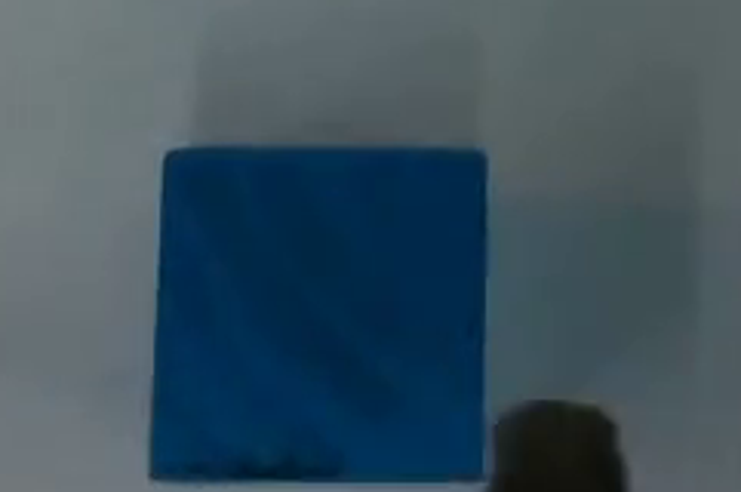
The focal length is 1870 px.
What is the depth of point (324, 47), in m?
0.339
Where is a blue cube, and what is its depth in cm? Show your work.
Location: (321, 309)
Opposite edges: (317, 480), (322, 148)
Apparent span = √((322 − 317)² + (480 − 148)²) = 332 px
Real span ≈ 4.9 cm
Depth = focal length × real span ÷ apparent span = 1870 × 4.9 ÷ 332 = 27.6 cm
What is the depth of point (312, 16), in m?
0.340
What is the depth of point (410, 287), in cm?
27.8
